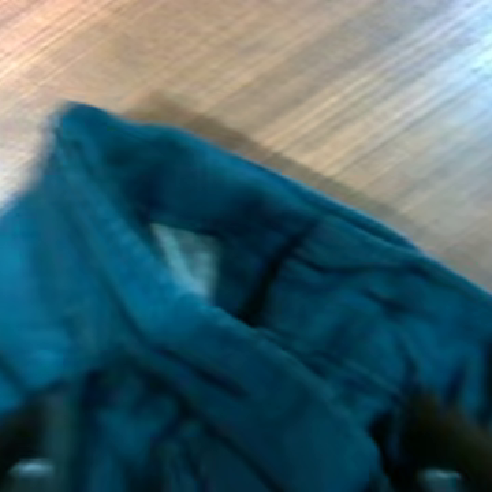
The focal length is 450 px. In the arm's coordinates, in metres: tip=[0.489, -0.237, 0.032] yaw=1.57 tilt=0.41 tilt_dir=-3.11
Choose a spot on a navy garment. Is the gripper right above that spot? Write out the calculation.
Navy garment: pixel (242, 377)
Where the gripper would land: (236, 364)
Offset right in the image ~ 0.002 m
Offset up in the image ~ -0.004 m
Image right, in the arm's axes = (cos(yaw), sin(yaw)) = (cos(1.57), sin(1.57)) = (0.001, 1.000)
Image up, in the arm's axes = (-sin(yaw), cos(yaw)) = (-1.000, 0.001)
Move = offset right * image right + offset up * image up = 0.002 * (0.001, 1.000) + (-0.004) * (-1.000, 0.001) = (0.004, 0.002) m
New position = tip + move = (0.489, -0.237) + (0.004, 0.002) = (0.493, -0.235) m
Distance to move = sqrt(0.004**2 + 0.002**2) = 0.004 m
Lined up (within 0.02 m)? 0.004 < 0.02, so yes
